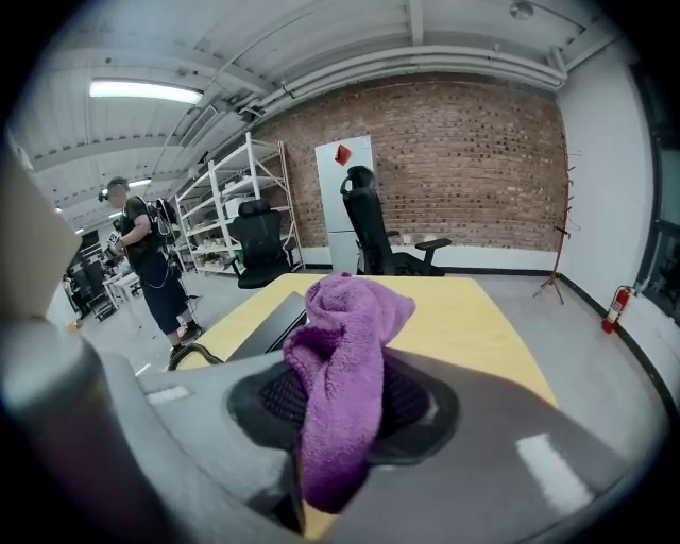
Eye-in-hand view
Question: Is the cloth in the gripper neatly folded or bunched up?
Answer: Bunched up

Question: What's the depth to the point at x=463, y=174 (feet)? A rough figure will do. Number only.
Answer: 4

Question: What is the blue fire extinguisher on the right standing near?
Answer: The extinguisher is red, and it's near the wall.

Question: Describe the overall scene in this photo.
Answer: A gripper holds a cloth over a yellow-topped table in a large indoor workspace. Behind the table are black office chairs, white shelving, a pale cabinet-like unit and a brick wall. A person wearing dark clothes and a cap stands on the left, and a coat stand and a fire extinguisher are on the right.

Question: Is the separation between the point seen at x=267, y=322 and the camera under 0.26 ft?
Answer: No.

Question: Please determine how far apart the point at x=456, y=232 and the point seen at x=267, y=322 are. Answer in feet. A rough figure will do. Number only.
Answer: 7

